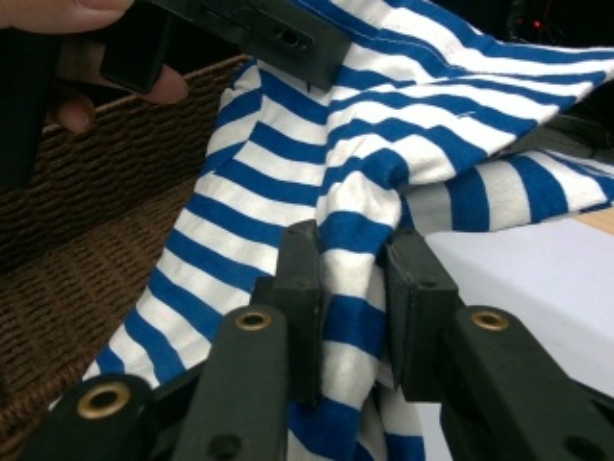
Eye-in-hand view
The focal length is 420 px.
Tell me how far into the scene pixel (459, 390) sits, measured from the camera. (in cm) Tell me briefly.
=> Looking through the camera, pixel (459, 390) is about 6.9 centimeters away.
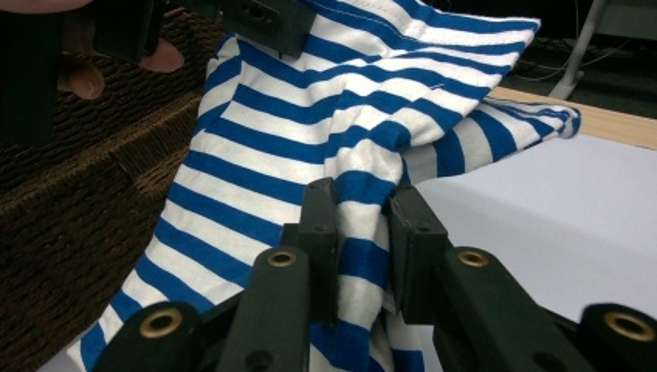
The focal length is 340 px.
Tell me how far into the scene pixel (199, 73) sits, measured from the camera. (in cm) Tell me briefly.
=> Looking through the camera, pixel (199, 73) is about 53.0 centimeters away.
